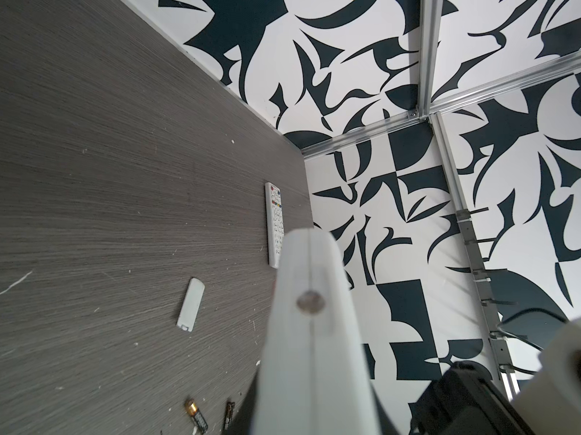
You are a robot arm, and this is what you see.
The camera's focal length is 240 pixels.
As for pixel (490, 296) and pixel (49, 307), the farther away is pixel (490, 296).
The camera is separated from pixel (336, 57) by 52 centimeters.
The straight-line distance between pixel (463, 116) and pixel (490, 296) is 50 centimeters.
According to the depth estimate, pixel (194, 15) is 40 centimeters from the camera.
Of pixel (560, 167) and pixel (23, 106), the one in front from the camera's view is pixel (23, 106).
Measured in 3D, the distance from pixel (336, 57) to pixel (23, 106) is 51 centimeters.
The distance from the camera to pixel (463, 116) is 71 centimeters.
